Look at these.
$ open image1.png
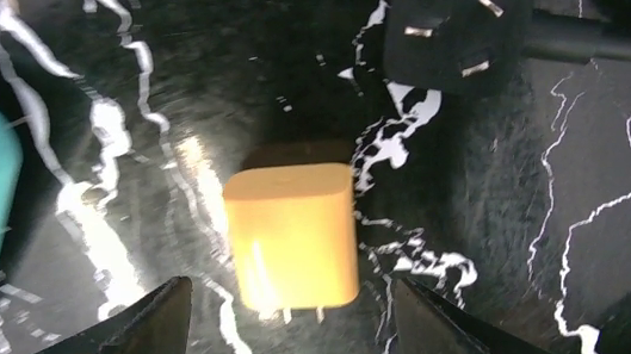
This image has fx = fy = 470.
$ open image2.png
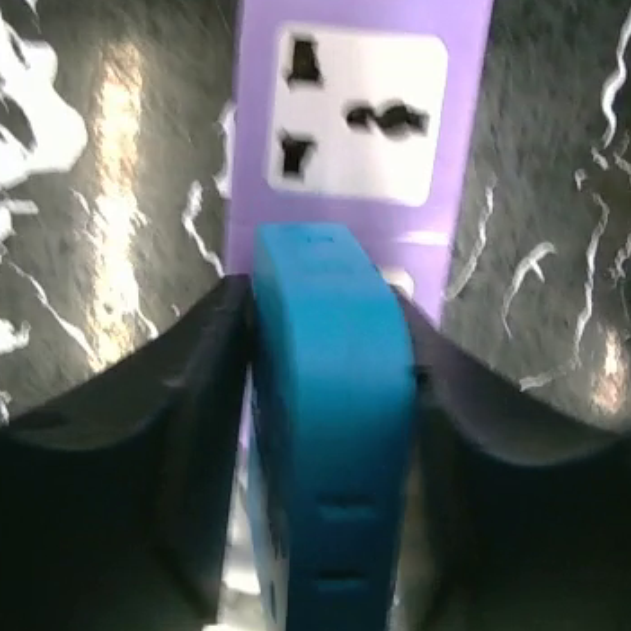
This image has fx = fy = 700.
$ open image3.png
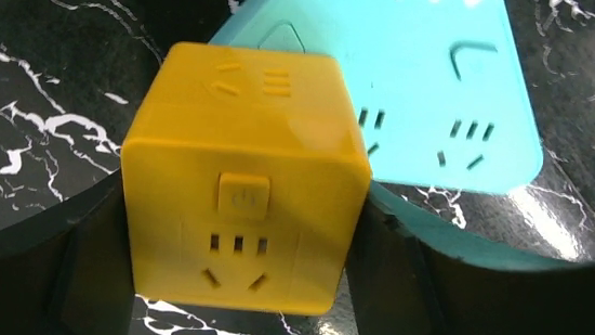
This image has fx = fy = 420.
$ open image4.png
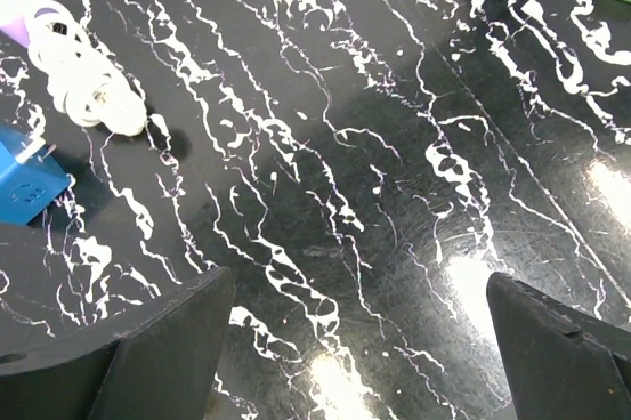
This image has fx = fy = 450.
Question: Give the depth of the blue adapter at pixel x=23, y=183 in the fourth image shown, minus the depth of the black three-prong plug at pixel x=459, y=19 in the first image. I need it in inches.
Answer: 9.6 inches

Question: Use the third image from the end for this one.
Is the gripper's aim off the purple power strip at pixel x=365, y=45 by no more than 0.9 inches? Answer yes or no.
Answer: no

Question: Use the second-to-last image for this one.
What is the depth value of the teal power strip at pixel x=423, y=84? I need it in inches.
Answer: 5.8 inches

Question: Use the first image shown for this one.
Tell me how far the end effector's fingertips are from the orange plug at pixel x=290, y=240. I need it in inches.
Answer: 0.6 inches

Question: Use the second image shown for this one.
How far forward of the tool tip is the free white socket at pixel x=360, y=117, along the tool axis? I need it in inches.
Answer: 0.8 inches

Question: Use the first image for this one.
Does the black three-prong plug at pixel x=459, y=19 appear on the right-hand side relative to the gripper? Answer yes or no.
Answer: yes

